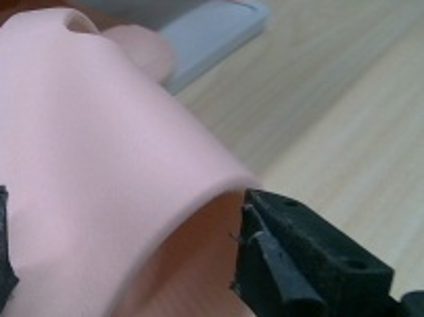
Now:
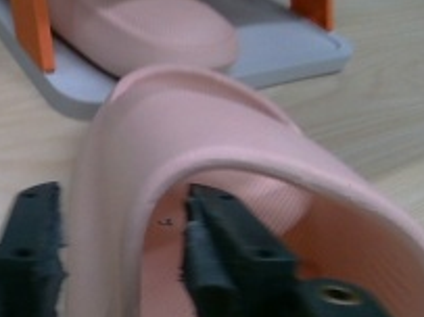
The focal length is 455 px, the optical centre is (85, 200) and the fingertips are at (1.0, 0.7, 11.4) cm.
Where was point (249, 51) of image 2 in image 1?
[181, 46]
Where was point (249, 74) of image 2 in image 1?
[189, 67]
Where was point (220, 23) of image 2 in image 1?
[150, 36]
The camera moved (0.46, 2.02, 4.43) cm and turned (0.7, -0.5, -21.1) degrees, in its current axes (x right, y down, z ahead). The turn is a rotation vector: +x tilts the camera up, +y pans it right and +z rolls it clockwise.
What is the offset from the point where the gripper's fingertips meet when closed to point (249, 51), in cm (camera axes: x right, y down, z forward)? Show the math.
In image 1: (181, 46)
Lens distortion: small
Corrected for the turn = (181, 46) rotated by (-0.7, 0.5, 21.1) degrees = (233, 97)
Parallax in y = 97 - 51 = 46 px
Pixels from centre = 97 - 200 = -103 px
Depth = (focal length × move down - pixels from centre × move ahead) / parallax = (455 × 2.02 - (-103) × 4.43) / 46 = (919.1 - (-456.29)) / 46 = 1375.39 / 46 = 29.9 cm
Right of the camera = (x - centre x) × depth / focal length = (249 - 85) × 29.9 / 455 = 10.8 cm
Down from the camera = (y - centre y) × depth / focal length = (51 - 200) × 29.9 / 455 = -9.8 cm
From the fingertips = (right, down, depth) - fingertips = (10.8, -9.8, 29.9) - (1.0, 0.7, 11.4) = (9.8, -10.5, 18.5) cm
Is that point where the fingertips would close? no
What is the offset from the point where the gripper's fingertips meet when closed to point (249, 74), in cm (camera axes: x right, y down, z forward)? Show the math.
In image 1: (189, 67)
Lens distortion: small
Corrected for the turn = (189, 67) rotated by (-0.7, 0.5, 21.1) degrees = (233, 120)
Parallax in y = 120 - 74 = 46 px
Pixels from centre = 120 - 200 = -80 px
Depth = (focal length × move down - pixels from centre × move ahead) / parallax = (455 × 2.02 - (-80) × 4.43) / 46 = (919.1 - (-354.4)) / 46 = 1273.5 / 46 = 27.7 cm
Right of the camera = (x - centre x) × depth / focal length = (249 - 85) × 27.7 / 455 = 10.0 cm
Down from the camera = (y - centre y) × depth / focal length = (74 - 200) × 27.7 / 455 = -7.7 cm
From the fingertips = (right, down, depth) - fingertips = (10.0, -7.7, 27.7) - (1.0, 0.7, 11.4) = (9.0, -8.4, 16.3) cm
Is that point where the fingertips would close? no
